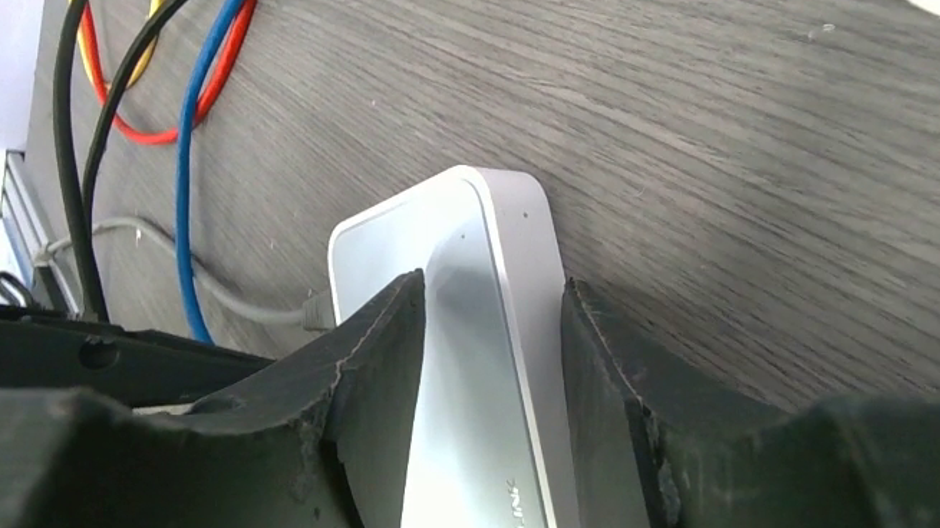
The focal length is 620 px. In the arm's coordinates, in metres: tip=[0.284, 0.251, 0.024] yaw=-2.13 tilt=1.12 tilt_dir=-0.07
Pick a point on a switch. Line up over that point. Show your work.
Switch: at (488, 349)
Where the gripper would land: (484, 291)
Offset right in the image ~ 0.006 m
Offset up in the image ~ -0.013 m
Image right, in the arm's axes = (cos(yaw), sin(yaw)) = (cos(-2.13), sin(-2.13)) = (-0.531, -0.848)
Image up, in the arm's axes = (-sin(yaw), cos(yaw)) = (0.848, -0.531)
Move = offset right * image right + offset up * image up = 0.006 * (-0.531, -0.848) + (-0.013) * (0.848, -0.531) = (-0.014, 0.002) m
Target = tip + move = (0.284, 0.251) + (-0.014, 0.002) = (0.270, 0.253) m
Length of the move = sqrt((-0.014)**2 + 0.002**2) = 0.014 m
Lined up before the move (within 0.02 m)? 0.014 < 0.02, so yes
